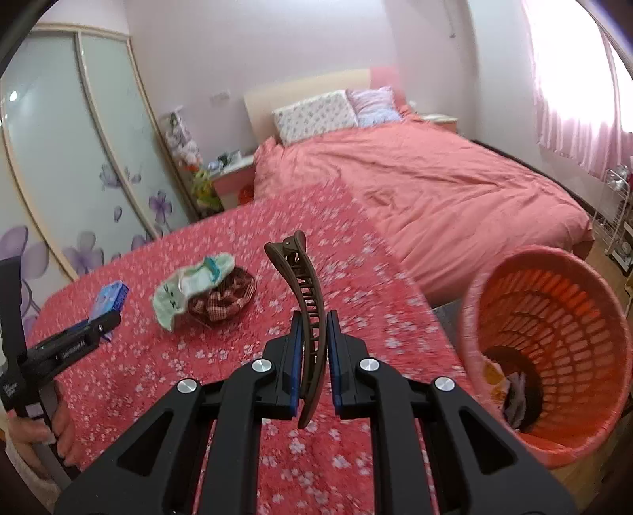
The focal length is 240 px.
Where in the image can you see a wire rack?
(617, 214)

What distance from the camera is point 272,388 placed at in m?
0.072

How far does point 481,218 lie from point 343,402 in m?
0.812

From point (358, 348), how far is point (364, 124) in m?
2.115

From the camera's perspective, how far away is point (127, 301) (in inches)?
13.28

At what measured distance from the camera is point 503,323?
0.306 meters

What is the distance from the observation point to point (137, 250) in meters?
0.490

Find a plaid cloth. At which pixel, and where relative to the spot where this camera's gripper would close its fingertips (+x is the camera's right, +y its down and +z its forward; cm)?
[224, 303], offset (-10.2, 1.3, 12.3)

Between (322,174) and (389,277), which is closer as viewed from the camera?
(389,277)

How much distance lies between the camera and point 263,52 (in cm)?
154.6

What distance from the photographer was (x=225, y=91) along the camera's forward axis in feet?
5.593

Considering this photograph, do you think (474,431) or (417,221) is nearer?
(474,431)

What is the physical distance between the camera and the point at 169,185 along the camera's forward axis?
187.1cm

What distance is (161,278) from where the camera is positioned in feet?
1.191

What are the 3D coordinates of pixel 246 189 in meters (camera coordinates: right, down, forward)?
(-0.585, -0.576, 1.941)

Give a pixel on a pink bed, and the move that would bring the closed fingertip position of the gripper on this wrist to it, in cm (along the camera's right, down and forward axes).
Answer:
(435, 186), offset (48.7, -32.9, 76.0)

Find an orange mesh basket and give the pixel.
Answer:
(554,345)

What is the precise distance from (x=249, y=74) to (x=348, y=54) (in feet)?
3.051

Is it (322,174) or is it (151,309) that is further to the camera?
(322,174)

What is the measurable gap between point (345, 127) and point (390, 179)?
1086mm

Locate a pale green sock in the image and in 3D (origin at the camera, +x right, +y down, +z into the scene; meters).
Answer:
(186, 285), at (-0.153, 0.032, 0.258)

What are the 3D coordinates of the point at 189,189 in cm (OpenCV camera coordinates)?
(-125.0, -67.3, 211.9)
